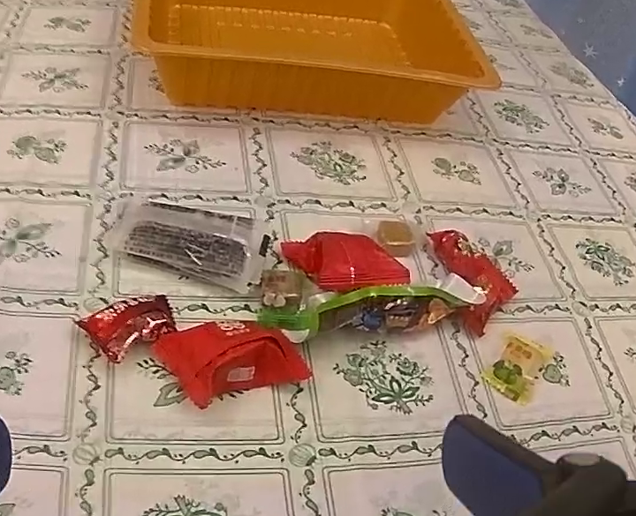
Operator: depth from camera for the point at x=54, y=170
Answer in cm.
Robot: 39.7 centimeters.
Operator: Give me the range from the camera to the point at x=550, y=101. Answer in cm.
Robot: 60.2 centimeters.
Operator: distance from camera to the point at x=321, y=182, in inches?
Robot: 17.4 inches.
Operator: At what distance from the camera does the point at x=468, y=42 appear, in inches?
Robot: 19.8 inches.
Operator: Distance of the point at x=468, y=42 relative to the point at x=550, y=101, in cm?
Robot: 14.5 centimeters.
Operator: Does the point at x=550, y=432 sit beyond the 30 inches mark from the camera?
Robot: No.
